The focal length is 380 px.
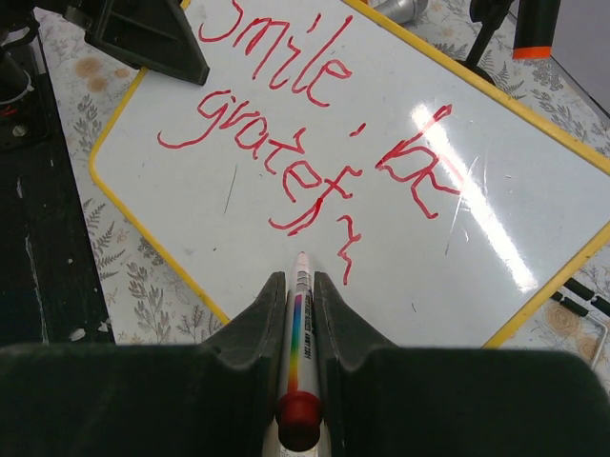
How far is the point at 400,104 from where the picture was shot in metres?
0.21

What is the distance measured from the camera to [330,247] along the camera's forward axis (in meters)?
0.22

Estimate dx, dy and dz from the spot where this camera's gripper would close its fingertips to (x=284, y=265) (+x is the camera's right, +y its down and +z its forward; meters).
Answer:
(-0.011, 0.001, 0.082)

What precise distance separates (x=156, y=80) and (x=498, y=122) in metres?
0.23

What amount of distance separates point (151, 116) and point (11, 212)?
33.3cm

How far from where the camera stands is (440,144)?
0.672 ft

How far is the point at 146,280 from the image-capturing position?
1.432 ft

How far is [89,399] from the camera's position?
1.25 inches

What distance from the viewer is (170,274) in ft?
1.44

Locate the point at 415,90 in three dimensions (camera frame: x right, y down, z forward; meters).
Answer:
(0.062, -0.080, 0.210)

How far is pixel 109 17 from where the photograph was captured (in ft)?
0.83

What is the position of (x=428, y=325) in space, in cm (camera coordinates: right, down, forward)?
(6.7, 5.0, 20.3)

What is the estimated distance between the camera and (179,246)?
10.06 inches

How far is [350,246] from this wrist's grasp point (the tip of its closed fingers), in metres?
0.08

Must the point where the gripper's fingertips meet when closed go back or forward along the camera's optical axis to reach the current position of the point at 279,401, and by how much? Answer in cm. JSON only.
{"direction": "back", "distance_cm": 6.9}

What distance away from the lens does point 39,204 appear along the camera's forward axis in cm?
47.5

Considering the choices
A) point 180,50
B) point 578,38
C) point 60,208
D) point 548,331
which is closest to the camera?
point 180,50

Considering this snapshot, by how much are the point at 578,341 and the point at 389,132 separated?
0.37 m

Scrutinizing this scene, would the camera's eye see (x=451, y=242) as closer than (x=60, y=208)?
Yes

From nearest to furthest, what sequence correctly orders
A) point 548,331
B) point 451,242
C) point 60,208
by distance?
point 451,242
point 548,331
point 60,208

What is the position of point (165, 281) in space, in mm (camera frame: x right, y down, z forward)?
(-163, 57, 436)

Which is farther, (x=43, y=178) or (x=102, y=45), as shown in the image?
(x=43, y=178)

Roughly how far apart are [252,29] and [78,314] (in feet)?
1.20

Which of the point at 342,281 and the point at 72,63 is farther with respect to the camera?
the point at 72,63

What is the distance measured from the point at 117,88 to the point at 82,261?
26.5cm

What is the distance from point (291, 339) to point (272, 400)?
2.7 cm

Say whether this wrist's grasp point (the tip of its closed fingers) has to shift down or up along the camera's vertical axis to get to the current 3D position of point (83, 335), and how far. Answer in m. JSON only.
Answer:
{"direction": "down", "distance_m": 0.096}
